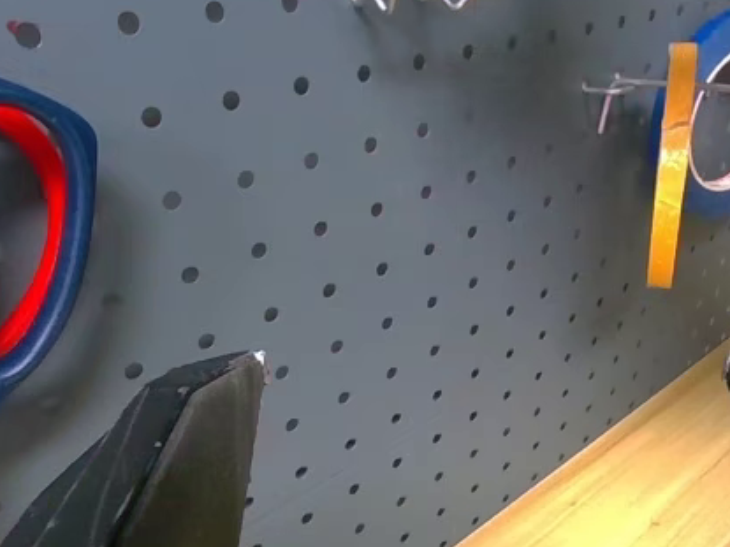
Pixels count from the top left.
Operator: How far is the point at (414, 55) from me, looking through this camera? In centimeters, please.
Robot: Roughly 25 cm from the viewpoint.
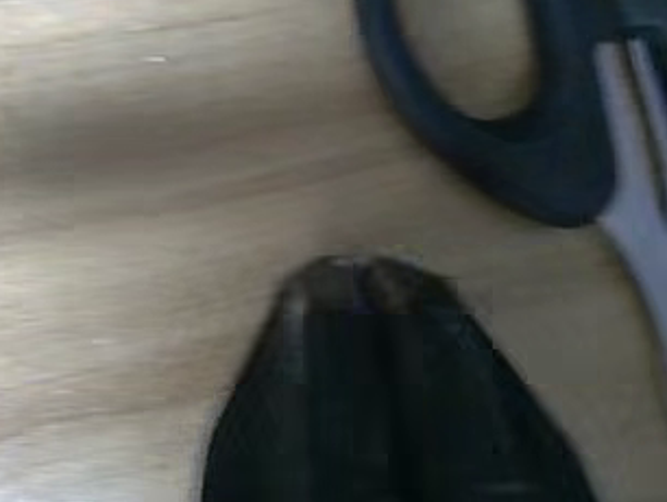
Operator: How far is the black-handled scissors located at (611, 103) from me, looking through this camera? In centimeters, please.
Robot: Roughly 11 cm from the viewpoint.
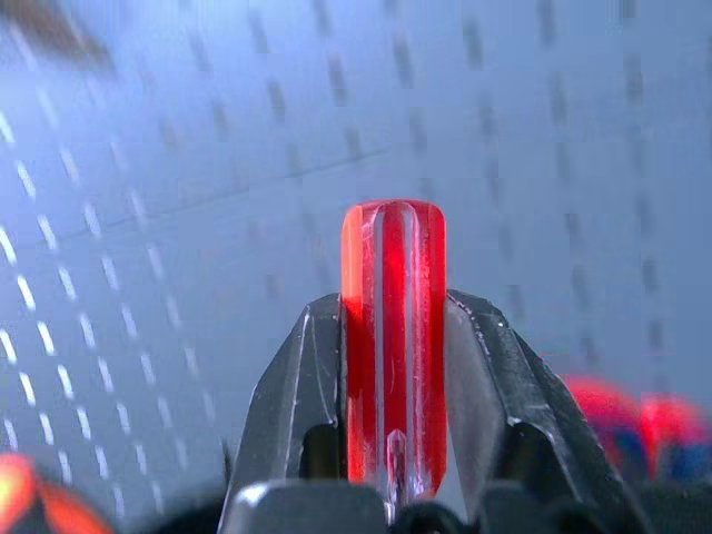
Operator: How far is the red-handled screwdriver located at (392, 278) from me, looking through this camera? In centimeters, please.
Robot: Roughly 10 cm from the viewpoint.
